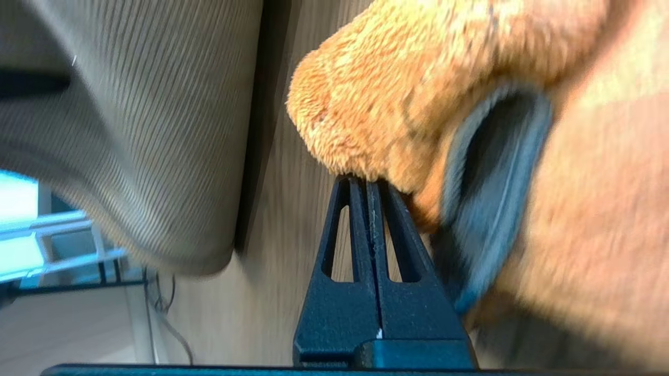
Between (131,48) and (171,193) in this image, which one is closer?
(131,48)

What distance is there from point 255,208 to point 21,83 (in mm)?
199

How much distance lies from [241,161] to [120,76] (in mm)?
118

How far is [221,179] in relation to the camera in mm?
299

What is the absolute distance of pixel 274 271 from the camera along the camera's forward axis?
0.34 metres

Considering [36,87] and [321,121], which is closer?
[321,121]

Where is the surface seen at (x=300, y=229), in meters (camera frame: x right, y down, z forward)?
(-0.030, 0.030, 0.279)

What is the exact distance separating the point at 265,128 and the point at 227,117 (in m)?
0.04

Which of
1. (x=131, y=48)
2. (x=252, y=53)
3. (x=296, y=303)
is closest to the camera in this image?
(x=131, y=48)

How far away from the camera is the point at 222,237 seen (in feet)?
1.16

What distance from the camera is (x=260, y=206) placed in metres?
0.34

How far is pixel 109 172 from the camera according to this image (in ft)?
0.89

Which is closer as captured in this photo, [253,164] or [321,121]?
[321,121]

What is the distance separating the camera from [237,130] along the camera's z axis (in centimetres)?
28.0

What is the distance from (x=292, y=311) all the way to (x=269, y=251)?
0.203 feet

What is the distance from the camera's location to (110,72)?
8.34 inches

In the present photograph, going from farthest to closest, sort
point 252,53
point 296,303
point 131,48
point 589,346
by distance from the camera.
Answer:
point 296,303 > point 252,53 > point 131,48 > point 589,346

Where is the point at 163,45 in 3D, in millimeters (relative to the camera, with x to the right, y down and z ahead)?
(-107, -92, 207)

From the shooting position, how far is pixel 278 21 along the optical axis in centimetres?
25.6

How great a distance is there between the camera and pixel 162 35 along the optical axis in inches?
8.01

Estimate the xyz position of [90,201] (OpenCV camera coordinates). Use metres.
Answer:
(-0.212, 0.007, 0.289)

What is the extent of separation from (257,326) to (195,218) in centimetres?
16.1

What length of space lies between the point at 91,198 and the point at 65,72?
0.10 meters
